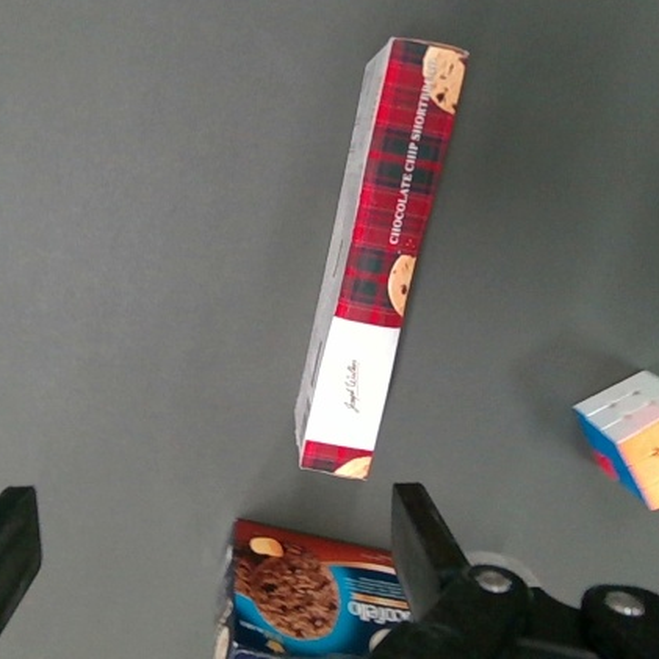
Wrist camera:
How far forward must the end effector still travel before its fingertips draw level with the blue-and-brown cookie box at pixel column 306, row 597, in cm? 19.6
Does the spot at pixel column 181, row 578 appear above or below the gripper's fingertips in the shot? below
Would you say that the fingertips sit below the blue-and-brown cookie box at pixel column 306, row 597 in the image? no
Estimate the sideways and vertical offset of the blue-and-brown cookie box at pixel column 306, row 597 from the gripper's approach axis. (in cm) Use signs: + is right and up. 4.6, -17.8
